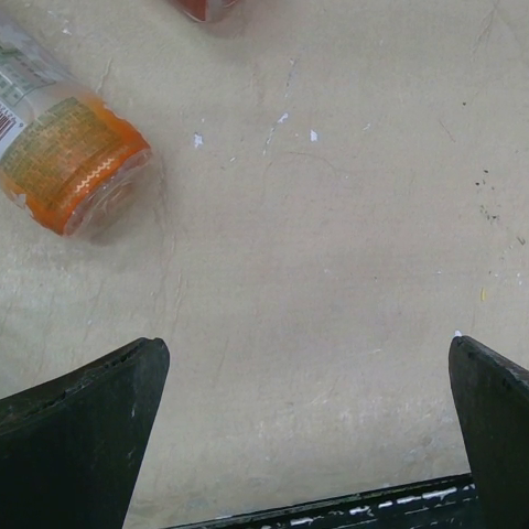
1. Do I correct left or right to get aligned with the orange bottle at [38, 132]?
Left
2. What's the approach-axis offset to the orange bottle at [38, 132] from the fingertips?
About 96mm
